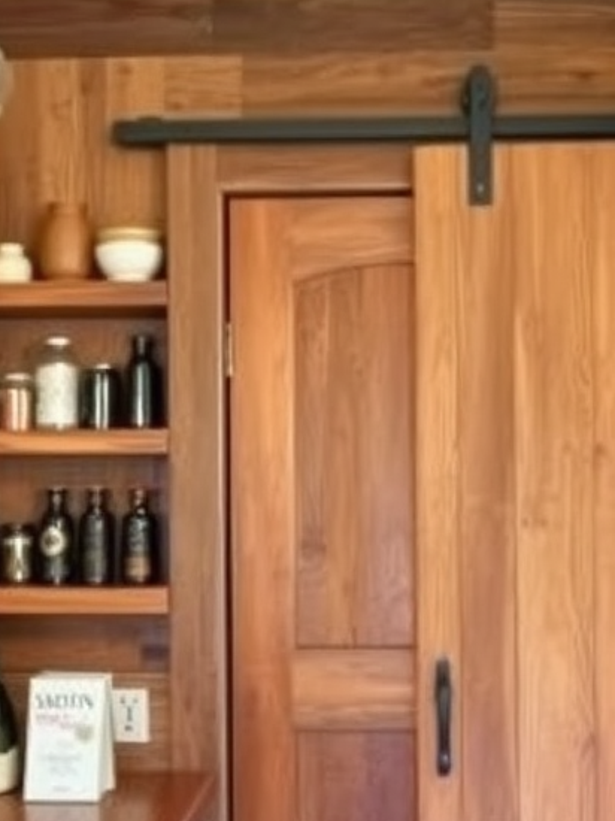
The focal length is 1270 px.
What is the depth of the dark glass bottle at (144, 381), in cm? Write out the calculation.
Edge pixels: (142, 333), (145, 430)
True size: about 20.7 cm
Size in pixels = sqrt((145 - 142)^2 + (430 - 333)^2) = 97 px
Distance = focal length * true size / size in pixels = 1270 * 20.7 / 97 = 271.0 cm
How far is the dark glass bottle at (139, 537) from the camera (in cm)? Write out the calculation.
Edge pixels: (139, 488), (139, 587)
True size: about 21.0 cm
Size in pixels = 587 - 488 = 99 px
Distance = focal length * true size / size in pixels = 1270 * 21.0 / 99 = 269.4 cm
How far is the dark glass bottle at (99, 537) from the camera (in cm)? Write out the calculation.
Edge pixels: (96, 487), (96, 586)
True size: about 21.0 cm
Size in pixels = 586 - 487 = 99 px
Distance = focal length * true size / size in pixels = 1270 * 21.0 / 99 = 269.4 cm
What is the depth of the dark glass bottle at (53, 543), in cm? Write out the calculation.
Edge pixels: (55, 489), (55, 586)
True size: about 20.4 cm
Size in pixels = 586 - 489 = 97 px
Distance = focal length * true size / size in pixels = 1270 * 20.4 / 97 = 267.1 cm
